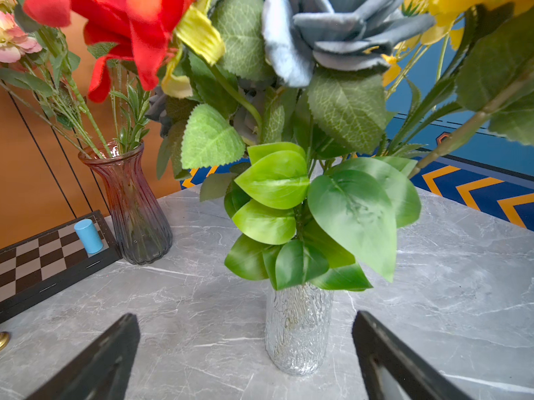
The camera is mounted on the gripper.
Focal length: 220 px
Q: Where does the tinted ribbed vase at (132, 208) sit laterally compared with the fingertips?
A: 20.5 cm to the left
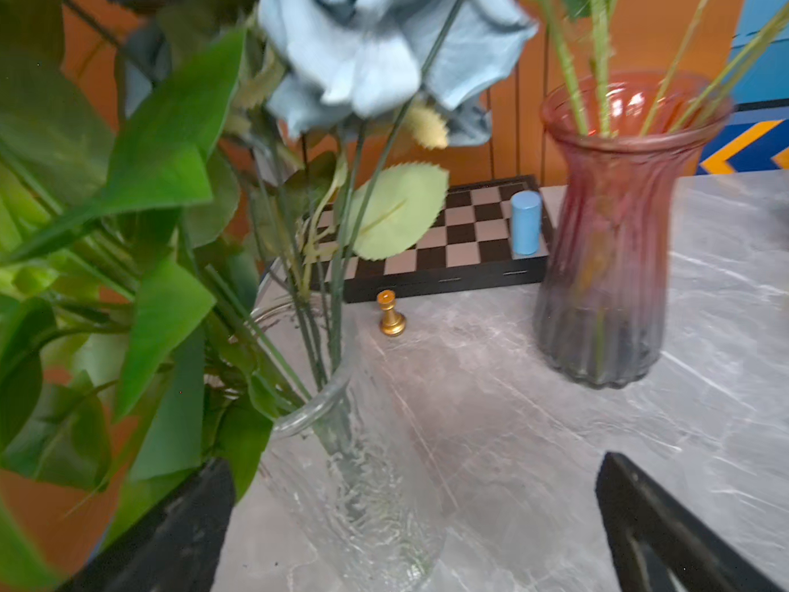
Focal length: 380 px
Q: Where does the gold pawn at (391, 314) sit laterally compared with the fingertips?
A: 2.8 cm to the left
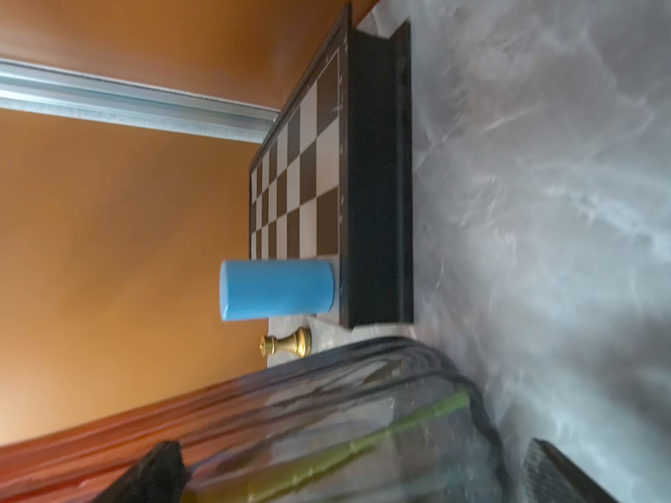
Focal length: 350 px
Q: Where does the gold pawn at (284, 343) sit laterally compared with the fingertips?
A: 6.9 cm to the left
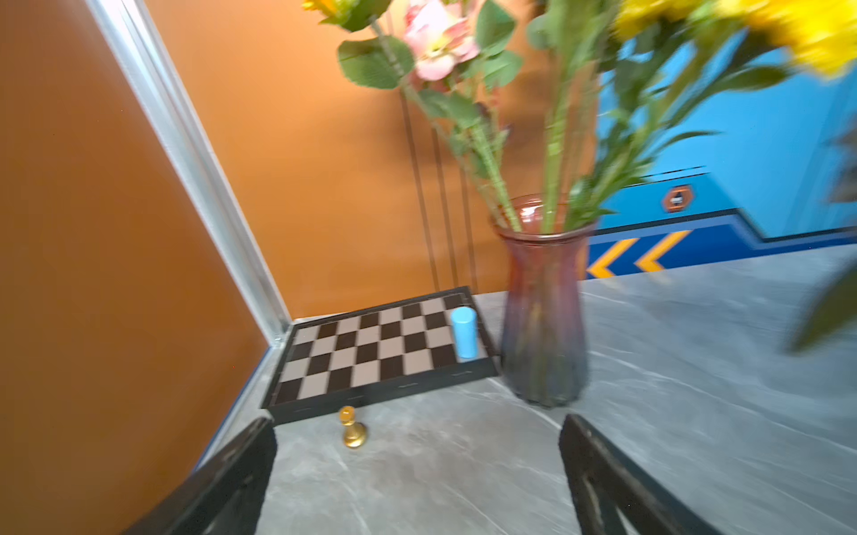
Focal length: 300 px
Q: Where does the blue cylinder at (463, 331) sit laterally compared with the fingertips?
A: 5.4 cm to the right
